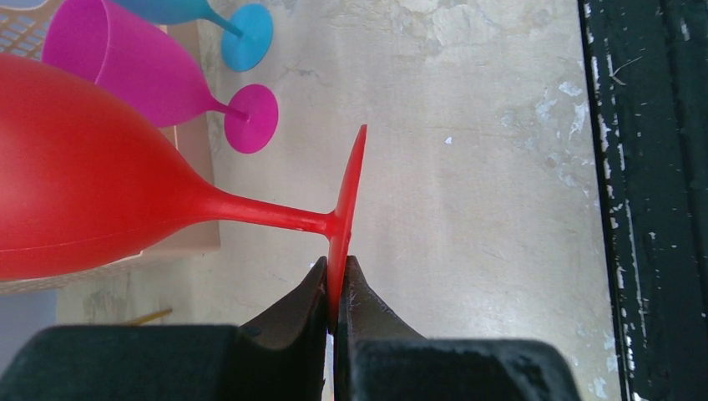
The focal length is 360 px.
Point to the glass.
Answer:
(93,200)

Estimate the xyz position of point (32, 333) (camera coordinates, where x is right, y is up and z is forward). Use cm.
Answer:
(-49.0, -19.4, 53.2)

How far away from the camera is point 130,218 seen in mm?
114

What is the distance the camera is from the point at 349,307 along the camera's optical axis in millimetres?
91

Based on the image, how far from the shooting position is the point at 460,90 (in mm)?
284

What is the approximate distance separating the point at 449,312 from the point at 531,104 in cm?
16.7

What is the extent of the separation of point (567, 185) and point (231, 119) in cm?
32.7

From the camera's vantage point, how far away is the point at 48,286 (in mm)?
496

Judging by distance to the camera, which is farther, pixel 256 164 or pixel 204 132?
pixel 204 132

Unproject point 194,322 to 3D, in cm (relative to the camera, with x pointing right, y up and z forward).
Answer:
(-18.5, -13.3, 40.2)

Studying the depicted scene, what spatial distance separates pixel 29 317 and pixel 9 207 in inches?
23.96

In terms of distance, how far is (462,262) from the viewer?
0.28 meters

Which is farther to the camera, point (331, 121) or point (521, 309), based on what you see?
point (331, 121)

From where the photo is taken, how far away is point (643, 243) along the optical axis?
0.22 m

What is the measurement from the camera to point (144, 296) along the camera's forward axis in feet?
1.46

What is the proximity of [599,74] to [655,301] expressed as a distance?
15.0 centimetres

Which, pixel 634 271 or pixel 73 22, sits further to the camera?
pixel 73 22

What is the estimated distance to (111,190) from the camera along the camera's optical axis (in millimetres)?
109
